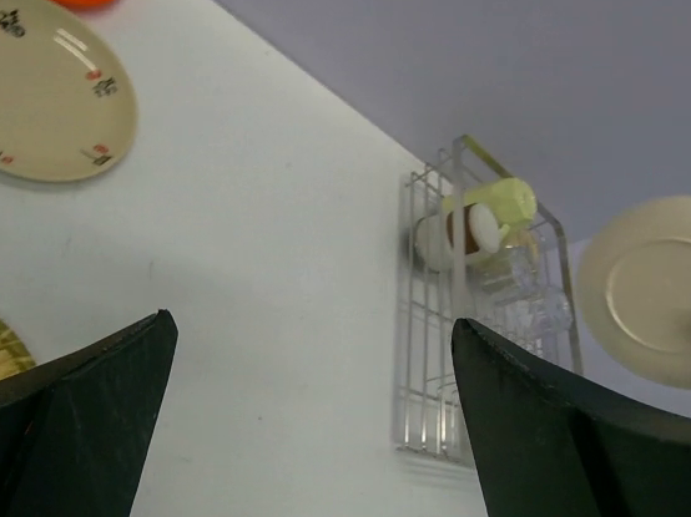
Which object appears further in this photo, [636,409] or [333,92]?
[333,92]

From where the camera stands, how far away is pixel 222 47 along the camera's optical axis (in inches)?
20.24

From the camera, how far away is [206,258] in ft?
1.415

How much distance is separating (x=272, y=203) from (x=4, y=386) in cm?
42.8

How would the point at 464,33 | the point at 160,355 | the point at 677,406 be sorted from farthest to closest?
the point at 677,406 → the point at 464,33 → the point at 160,355

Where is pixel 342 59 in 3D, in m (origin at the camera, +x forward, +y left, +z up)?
(0.585, 0.004, 0.238)

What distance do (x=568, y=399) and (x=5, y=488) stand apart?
92 millimetres

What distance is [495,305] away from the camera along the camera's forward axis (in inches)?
26.73

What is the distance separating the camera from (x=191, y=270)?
418 millimetres

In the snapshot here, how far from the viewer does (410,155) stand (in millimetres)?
735

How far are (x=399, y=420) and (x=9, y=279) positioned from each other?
413 mm

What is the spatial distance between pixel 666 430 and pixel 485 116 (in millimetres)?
646

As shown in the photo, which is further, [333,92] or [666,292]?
[333,92]

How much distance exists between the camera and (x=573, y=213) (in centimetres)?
86.3

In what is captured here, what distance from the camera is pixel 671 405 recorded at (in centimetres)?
76.3

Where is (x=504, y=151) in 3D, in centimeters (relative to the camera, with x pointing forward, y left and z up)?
(72.2, -23.2, 15.7)

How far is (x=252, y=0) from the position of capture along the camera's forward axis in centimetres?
52.1

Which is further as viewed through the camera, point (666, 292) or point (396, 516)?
point (396, 516)

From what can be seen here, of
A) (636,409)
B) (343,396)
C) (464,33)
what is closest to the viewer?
(636,409)

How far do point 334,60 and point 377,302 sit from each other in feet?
0.965

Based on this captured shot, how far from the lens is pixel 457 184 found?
1.926 feet

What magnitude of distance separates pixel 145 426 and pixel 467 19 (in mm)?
534

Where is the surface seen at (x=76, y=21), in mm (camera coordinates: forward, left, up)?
(388, 218, 192)
